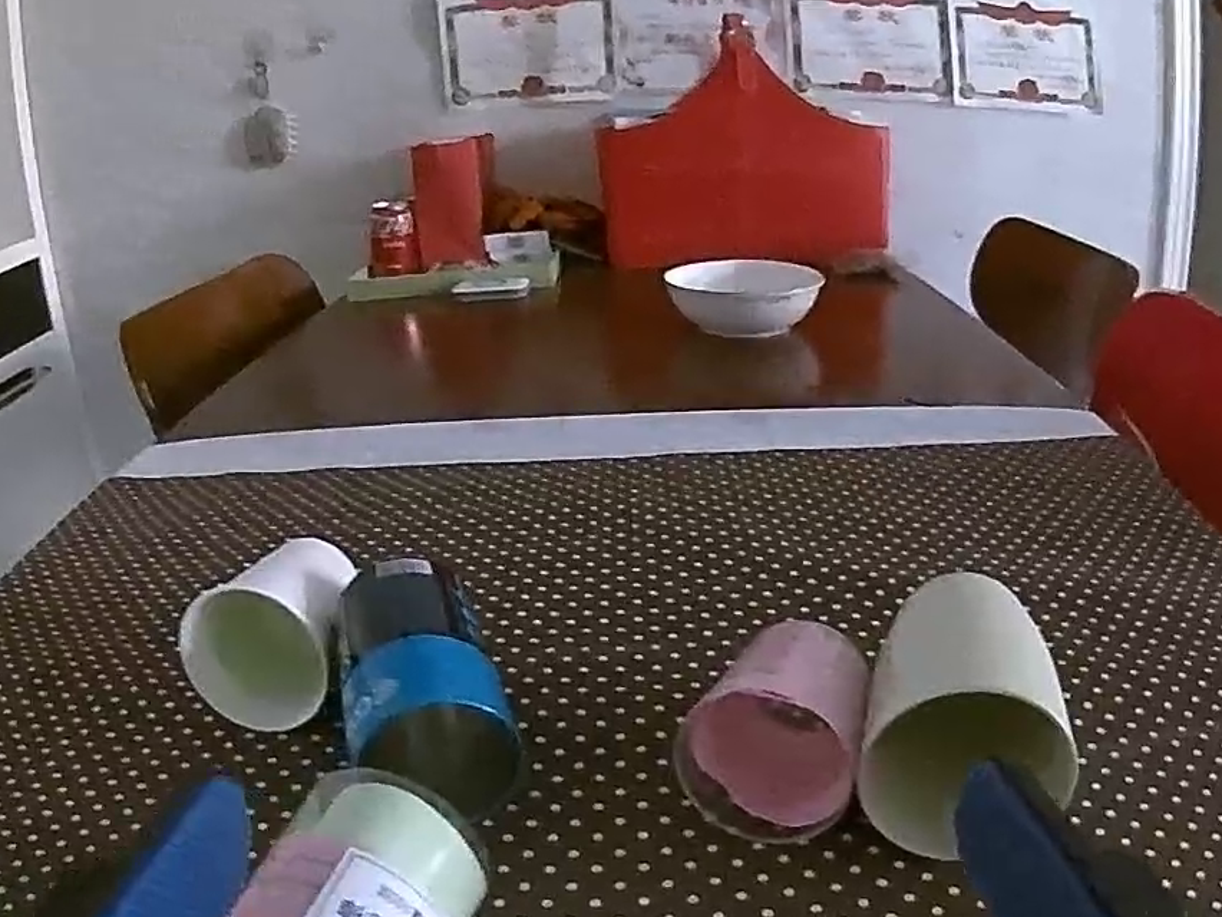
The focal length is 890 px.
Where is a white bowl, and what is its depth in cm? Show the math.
Location: (727, 294)
Edges: (671, 299), (816, 299)
Size in pixels = 816 - 671 = 145 px
Real size ≈ 13.8 cm
Distance = focal length * real size / size in pixels = 890 * 13.8 / 145 = 84.7 cm
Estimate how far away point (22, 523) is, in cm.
126.5
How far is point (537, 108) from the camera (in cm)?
119.6
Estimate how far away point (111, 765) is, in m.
0.333
